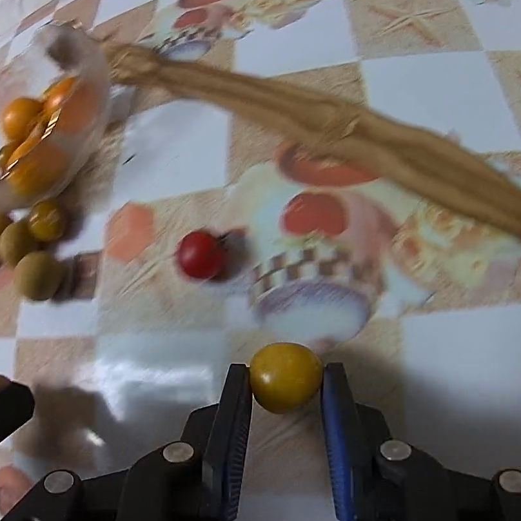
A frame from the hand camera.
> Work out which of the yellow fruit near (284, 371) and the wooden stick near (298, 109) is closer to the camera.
The yellow fruit is closer.
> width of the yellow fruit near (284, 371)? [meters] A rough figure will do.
I'd say 0.02 meters.
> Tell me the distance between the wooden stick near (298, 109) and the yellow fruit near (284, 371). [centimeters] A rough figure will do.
I get 11 centimeters.
